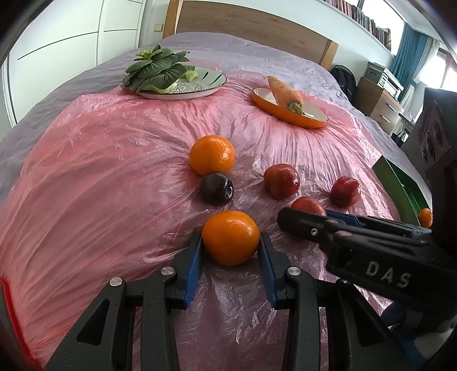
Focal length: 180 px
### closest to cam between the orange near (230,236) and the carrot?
The orange.

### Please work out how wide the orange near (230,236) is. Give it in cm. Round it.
3 centimetres.

